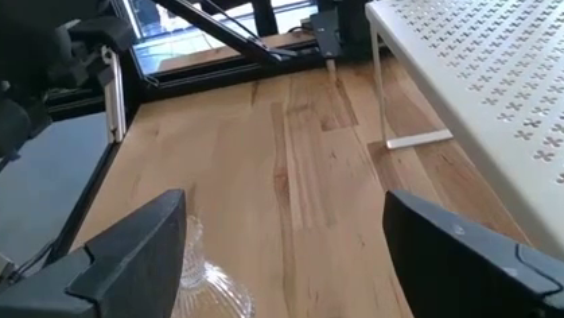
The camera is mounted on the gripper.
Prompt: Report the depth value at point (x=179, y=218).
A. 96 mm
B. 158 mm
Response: A. 96 mm

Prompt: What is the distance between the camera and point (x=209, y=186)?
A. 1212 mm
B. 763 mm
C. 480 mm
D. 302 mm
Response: C. 480 mm

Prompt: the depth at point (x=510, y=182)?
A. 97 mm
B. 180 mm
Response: B. 180 mm

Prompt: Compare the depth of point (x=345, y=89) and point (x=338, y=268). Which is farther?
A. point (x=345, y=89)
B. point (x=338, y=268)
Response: A. point (x=345, y=89)

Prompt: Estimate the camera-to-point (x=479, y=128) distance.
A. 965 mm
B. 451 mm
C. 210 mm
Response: C. 210 mm

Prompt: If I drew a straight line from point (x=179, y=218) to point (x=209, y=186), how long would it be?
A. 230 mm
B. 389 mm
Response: B. 389 mm

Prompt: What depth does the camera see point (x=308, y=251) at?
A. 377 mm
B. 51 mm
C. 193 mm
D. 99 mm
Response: A. 377 mm

